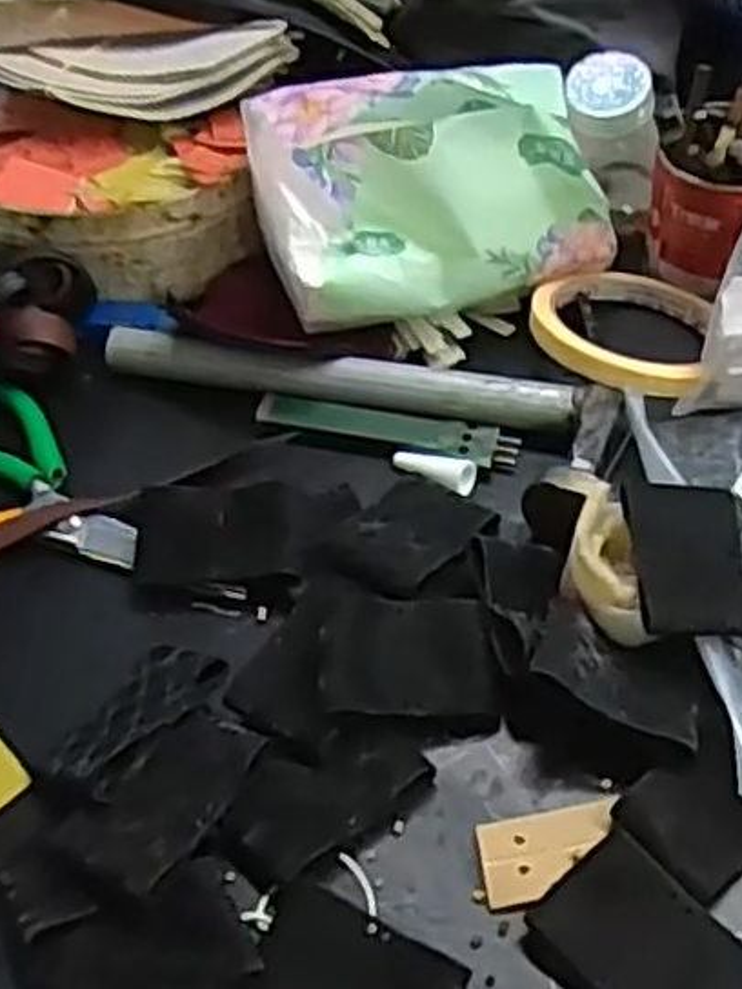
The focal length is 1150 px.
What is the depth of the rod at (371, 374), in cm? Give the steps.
Opposite edges: (104, 347), (576, 410)
Physical size ≈ 20.0 cm
Size in pixels = √((576 − 104)² + (410 − 347)²) = 476 px
Distance from the camera = focal length × physical size / size in pixels = 1150 × 20.0 / 476 = 48.3 cm
